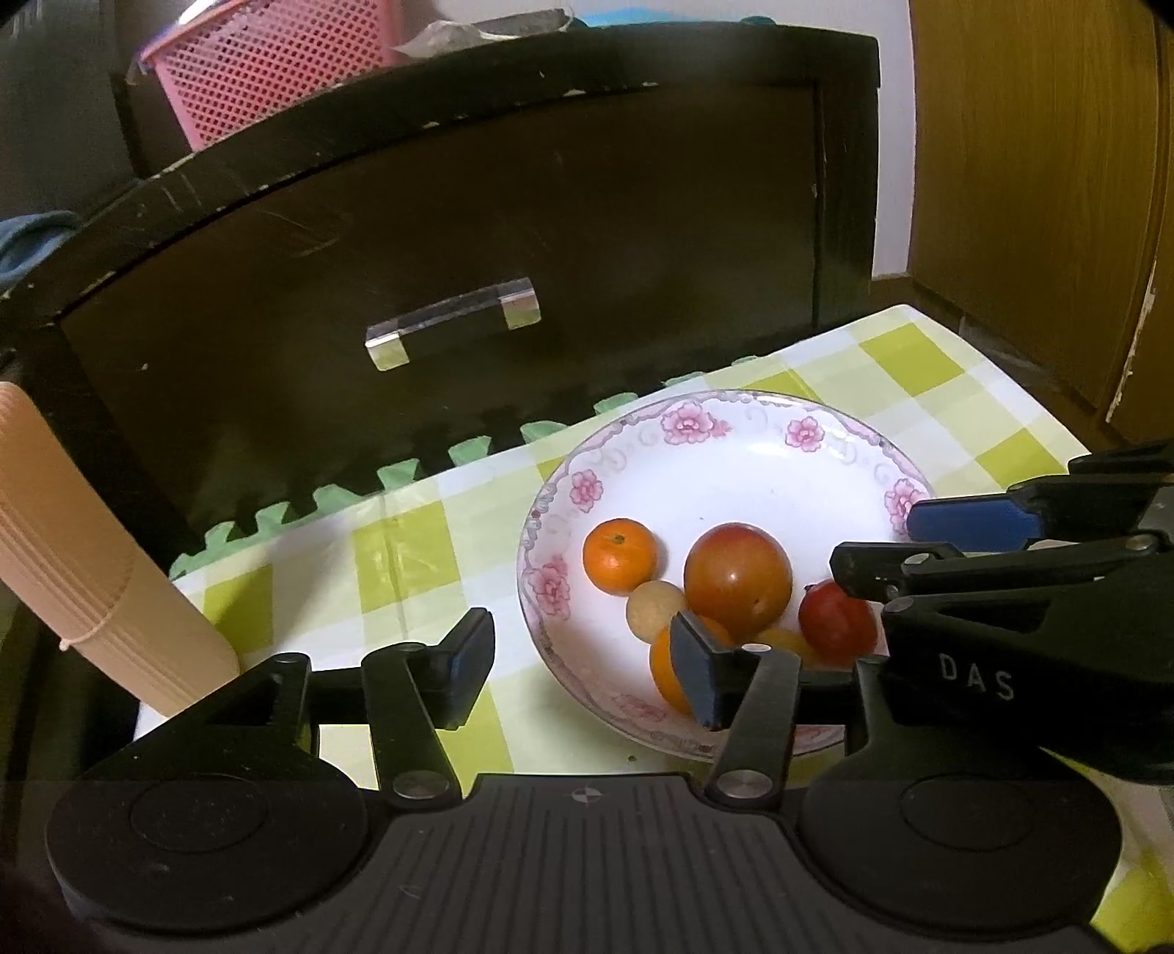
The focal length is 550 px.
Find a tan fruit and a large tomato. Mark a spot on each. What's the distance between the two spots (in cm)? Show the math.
Tan fruit: pixel (654, 601), depth ≈ 21.0 cm
Large tomato: pixel (735, 571), depth ≈ 19.6 cm
Offset in the image plane ≈ 3.2 cm
Depth offset = 21.0 - 19.6 = 1.4 cm
Total distance = √(offset in the image plane² + depth offset²) = √(3.2² + 1.4²) = 3.5 cm
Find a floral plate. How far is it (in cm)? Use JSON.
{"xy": [687, 465], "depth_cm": 27.5}
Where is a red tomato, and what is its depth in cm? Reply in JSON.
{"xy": [837, 624], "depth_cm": 18.4}
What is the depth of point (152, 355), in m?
0.231
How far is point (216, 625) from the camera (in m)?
0.261
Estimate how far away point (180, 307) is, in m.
0.222
